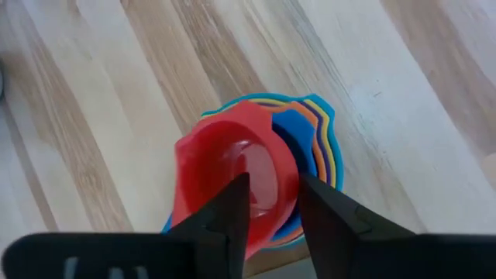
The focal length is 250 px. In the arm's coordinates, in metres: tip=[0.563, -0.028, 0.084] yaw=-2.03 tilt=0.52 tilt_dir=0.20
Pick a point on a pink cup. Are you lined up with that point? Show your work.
Pink cup: at (225, 170)
Going straight down, the gripper lands at: (275, 184)
Offset right in the image ≈ -0.031 m
Offset up in the image ≈ 0.004 m
Image right, in the arm's axes = (cos(yaw), sin(yaw)) = (cos(-2.03), sin(-2.03)) = (-0.443, -0.896)
Image up, in the arm's axes = (-sin(yaw), cos(yaw)) = (0.896, -0.443)
Move = offset right × image right + offset up × image up = -0.031 × (-0.443, -0.896) + 0.004 × (0.896, -0.443) = (0.017, 0.026) m
New position = tip + move = (0.563, -0.028) + (0.017, 0.026) = (0.580, -0.002) m
Length of the move = √(0.017² + 0.026²) = 0.031 m
Lined up (within 0.02 m)? 0.031 ≥ 0.02, so no
